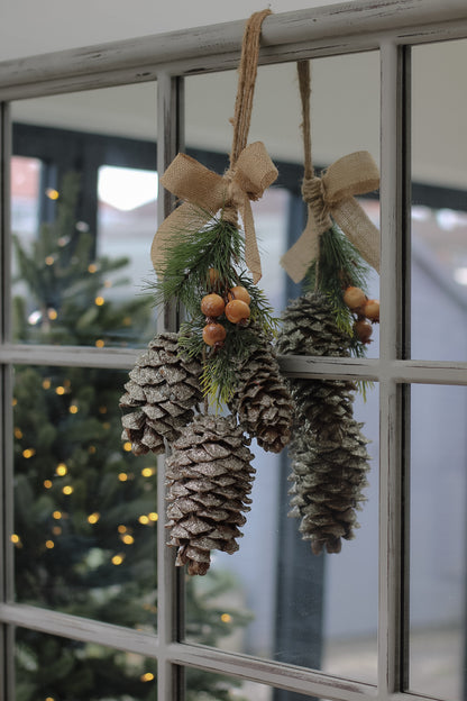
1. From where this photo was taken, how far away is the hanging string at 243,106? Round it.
approx. 80 cm
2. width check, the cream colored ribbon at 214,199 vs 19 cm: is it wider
no
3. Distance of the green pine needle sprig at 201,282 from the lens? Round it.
approx. 78 cm
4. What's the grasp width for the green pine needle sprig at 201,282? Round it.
approx. 7 cm
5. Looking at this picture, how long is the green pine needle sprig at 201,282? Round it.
approx. 13 cm
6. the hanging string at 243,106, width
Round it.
approx. 1 cm
